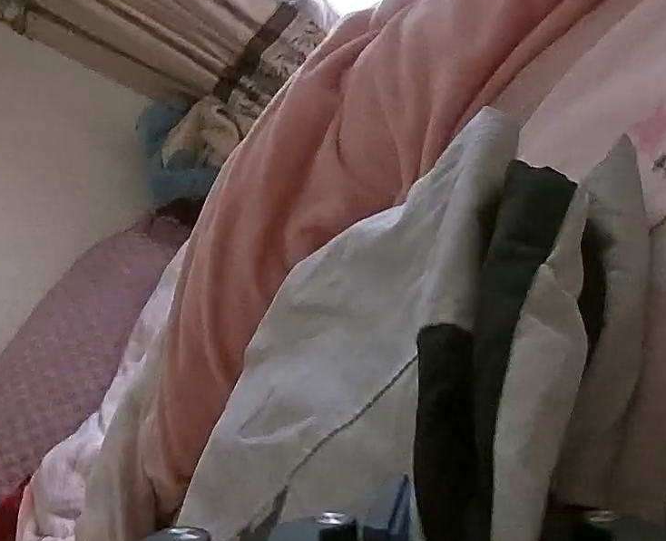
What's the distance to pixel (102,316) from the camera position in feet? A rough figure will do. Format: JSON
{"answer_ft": 6}
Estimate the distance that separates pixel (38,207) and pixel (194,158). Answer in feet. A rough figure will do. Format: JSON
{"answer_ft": 2}
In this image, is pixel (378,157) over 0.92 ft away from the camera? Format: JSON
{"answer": true}
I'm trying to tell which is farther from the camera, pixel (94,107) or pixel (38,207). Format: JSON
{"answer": "pixel (94,107)"}
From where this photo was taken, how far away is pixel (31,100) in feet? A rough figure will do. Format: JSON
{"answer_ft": 8}
